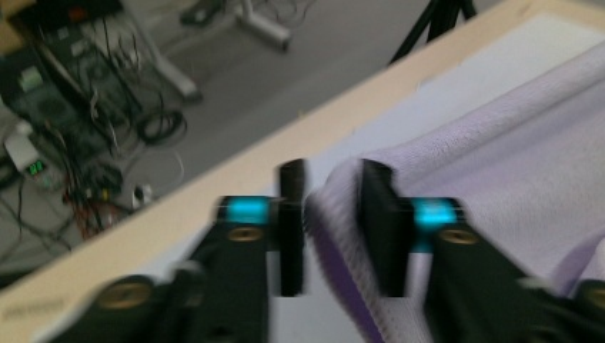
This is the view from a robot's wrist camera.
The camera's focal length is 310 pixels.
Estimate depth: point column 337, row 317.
Roughly 263 mm.
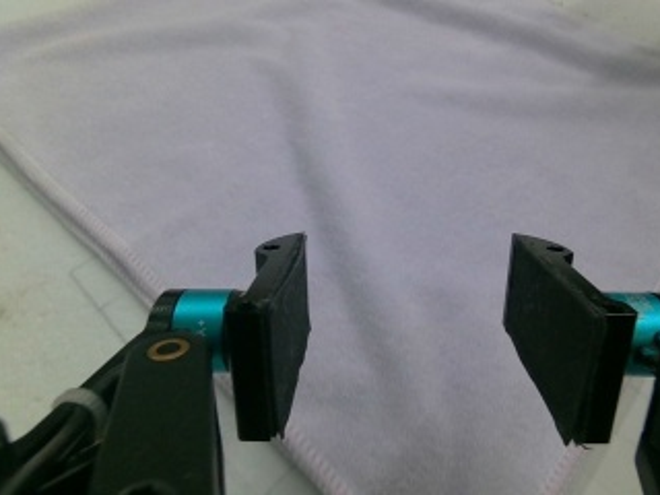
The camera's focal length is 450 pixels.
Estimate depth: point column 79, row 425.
Roughly 65 mm.
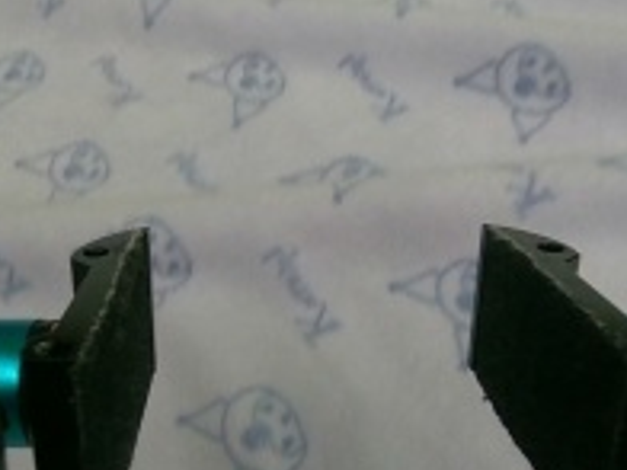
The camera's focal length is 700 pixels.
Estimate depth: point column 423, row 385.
Roughly 160 mm.
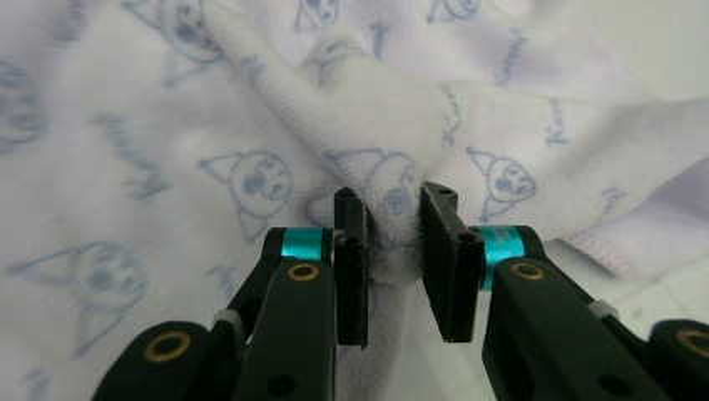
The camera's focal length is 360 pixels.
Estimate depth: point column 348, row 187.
Roughly 110 mm.
